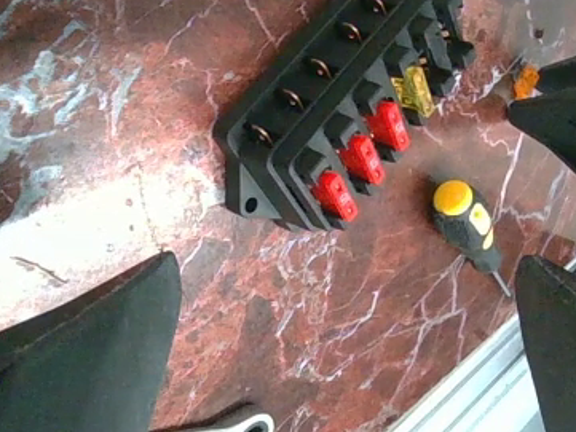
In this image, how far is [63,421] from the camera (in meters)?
0.097

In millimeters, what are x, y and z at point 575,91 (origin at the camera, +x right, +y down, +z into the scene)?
(135, -58, 279)

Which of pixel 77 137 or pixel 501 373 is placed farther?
pixel 501 373

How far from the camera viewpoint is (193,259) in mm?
203

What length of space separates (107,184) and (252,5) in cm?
6.8

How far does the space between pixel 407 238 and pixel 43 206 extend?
17.3cm

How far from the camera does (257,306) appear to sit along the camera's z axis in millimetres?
231

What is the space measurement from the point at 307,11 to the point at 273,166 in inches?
2.21

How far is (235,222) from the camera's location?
21.0cm

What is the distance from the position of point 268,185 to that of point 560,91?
173 millimetres

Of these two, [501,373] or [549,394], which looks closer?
[549,394]

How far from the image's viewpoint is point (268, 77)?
193 millimetres

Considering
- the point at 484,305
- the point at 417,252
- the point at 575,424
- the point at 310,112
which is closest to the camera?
the point at 575,424

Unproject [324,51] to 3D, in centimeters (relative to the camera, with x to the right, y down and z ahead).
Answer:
(1.2, -5.3, 19.8)

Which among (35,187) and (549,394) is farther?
(35,187)

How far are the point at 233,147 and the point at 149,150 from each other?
2.5cm

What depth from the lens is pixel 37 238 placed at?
0.164 meters

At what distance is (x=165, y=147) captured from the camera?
182 millimetres

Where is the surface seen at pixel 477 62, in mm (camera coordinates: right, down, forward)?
(90, -73, 286)

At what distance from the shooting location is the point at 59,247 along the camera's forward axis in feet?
0.556

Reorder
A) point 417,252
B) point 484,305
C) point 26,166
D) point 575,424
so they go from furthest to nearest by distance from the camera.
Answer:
point 484,305 > point 417,252 > point 26,166 > point 575,424

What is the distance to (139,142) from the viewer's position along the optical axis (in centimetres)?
17.5

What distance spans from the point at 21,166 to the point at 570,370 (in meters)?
0.130
